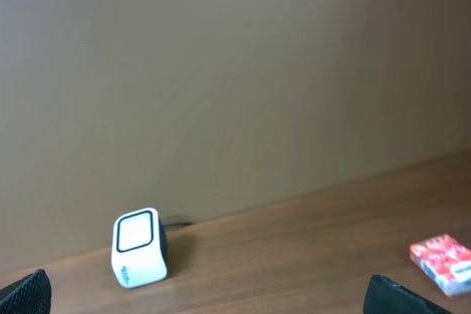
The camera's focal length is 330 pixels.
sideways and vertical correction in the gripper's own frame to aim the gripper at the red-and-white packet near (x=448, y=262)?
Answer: right: 29 centimeters, then down: 20 centimeters
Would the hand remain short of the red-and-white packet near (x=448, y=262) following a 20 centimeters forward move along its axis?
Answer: yes
